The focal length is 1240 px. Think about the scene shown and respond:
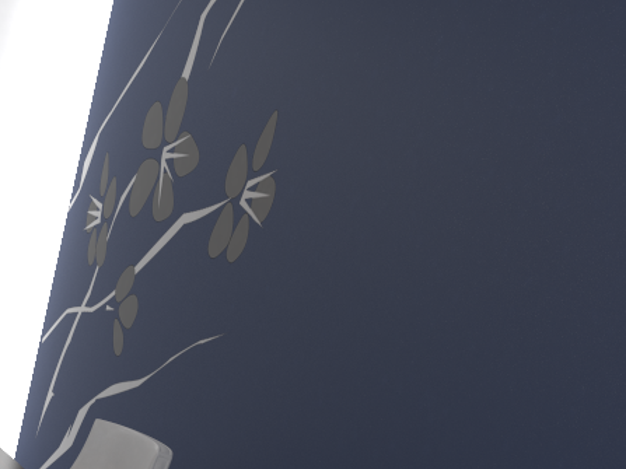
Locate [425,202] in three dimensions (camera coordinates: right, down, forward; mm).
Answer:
(312, -92, 3575)

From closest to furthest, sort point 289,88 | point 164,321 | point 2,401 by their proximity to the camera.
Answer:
1. point 289,88
2. point 164,321
3. point 2,401

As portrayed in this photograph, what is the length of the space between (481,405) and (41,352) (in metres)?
3.81

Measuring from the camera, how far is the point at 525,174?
10.5 feet

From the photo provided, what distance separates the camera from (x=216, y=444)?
443cm

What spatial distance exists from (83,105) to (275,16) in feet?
8.13

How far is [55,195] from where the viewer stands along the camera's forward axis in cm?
688

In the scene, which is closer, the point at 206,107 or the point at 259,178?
the point at 259,178

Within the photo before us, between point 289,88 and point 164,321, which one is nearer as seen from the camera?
point 289,88

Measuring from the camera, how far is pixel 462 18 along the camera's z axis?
359cm

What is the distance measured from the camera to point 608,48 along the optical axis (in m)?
3.02

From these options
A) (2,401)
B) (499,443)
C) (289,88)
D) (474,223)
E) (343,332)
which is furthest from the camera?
(2,401)

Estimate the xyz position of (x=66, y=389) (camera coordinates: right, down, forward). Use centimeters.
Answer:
(-120, 76, 601)

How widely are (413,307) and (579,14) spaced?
0.91 metres

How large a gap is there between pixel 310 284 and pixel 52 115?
324 cm

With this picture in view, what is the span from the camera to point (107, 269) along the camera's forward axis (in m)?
5.84

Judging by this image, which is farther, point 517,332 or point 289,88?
point 289,88

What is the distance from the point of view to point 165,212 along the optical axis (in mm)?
5321

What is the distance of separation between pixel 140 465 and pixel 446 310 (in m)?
1.21

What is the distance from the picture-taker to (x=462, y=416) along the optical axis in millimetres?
3230

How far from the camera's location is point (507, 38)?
133 inches

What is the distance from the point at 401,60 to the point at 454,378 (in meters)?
1.06

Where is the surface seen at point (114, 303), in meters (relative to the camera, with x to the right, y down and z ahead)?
(-0.91, 0.32, 5.66)
